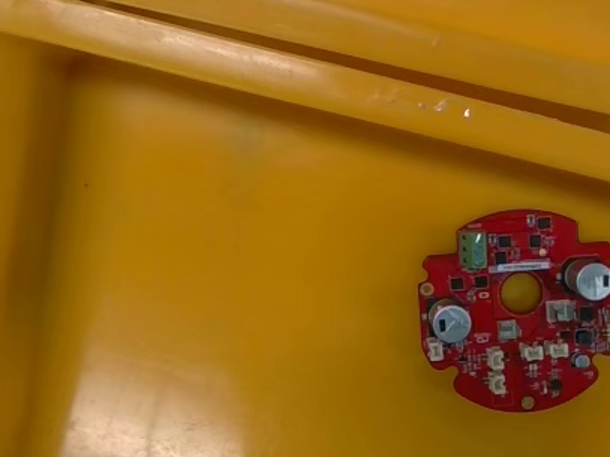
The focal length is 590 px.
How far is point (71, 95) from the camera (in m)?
0.249
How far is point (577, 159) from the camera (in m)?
0.193
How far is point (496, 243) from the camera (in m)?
0.260
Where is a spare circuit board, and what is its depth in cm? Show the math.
Location: (519, 307)
Edge pixels: (513, 210), (529, 411)
Apparent size = √((529 - 513)² + (411 - 210)²) = 202 px
True size ≈ 9.1 cm
Depth = focal length × true size / apparent size = 590 × 9.1 / 202 = 26.6 cm
